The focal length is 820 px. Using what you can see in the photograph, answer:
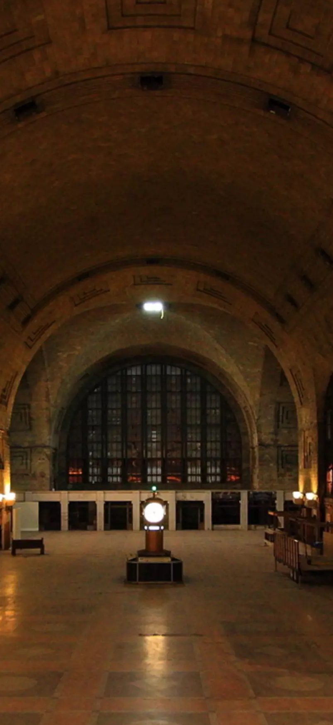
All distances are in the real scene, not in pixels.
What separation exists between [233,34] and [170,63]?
133 cm

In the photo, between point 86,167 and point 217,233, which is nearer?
point 86,167

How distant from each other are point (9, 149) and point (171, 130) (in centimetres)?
286

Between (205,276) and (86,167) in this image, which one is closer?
(86,167)

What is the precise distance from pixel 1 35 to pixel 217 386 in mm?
25976

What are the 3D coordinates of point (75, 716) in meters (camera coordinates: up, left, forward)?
(-3.22, 0.82, 7.41)

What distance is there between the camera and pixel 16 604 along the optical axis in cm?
1366

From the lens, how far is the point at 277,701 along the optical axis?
7947 mm

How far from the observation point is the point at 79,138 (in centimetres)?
1432

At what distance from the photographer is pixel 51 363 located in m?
30.9

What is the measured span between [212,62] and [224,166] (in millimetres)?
3416

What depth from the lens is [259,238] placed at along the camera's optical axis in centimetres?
1827

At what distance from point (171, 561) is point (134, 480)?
19977 millimetres

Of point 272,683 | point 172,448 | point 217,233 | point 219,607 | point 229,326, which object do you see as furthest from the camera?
point 172,448

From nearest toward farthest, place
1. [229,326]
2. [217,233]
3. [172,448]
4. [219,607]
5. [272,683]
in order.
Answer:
[272,683]
[219,607]
[217,233]
[229,326]
[172,448]

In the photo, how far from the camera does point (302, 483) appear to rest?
967 inches

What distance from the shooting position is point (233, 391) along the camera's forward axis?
34671 millimetres

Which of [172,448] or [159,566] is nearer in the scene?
[159,566]

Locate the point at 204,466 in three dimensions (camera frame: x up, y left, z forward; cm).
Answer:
(-452, -166, 3589)

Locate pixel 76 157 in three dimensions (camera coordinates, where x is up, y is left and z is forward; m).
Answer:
(3.70, 1.63, 14.96)

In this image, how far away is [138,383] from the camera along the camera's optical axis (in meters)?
36.3

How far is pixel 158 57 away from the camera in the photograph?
12141mm

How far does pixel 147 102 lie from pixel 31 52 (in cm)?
263
